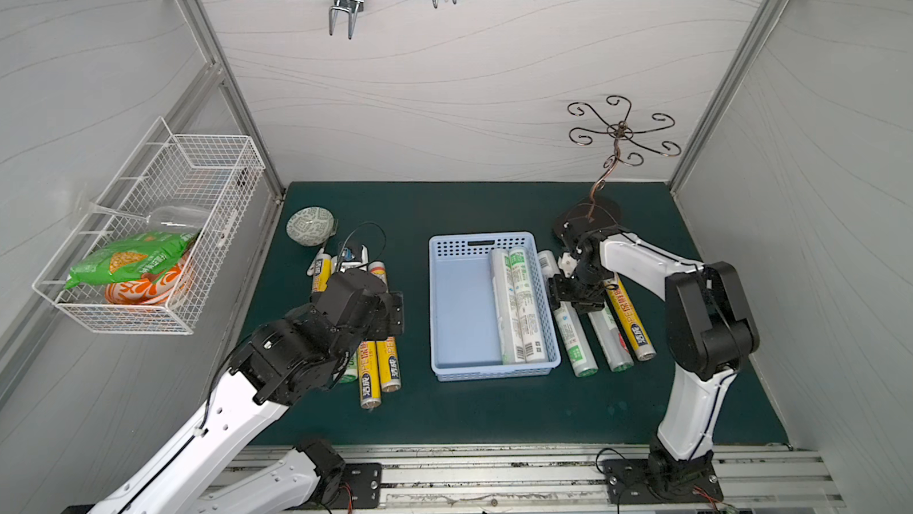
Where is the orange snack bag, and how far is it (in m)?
(152, 289), 0.634 m
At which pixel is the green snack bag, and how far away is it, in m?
(142, 255), 0.555 m
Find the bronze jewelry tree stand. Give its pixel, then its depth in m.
(590, 217), 1.129 m
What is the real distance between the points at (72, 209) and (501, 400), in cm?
78.1
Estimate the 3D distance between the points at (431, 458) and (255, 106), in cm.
90.3
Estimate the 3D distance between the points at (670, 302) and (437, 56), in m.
0.714
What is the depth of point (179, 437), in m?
0.412
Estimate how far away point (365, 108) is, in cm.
106.3
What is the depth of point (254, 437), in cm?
44.8
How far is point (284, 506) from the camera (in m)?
0.595
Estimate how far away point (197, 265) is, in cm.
61.6
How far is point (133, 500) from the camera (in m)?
0.385
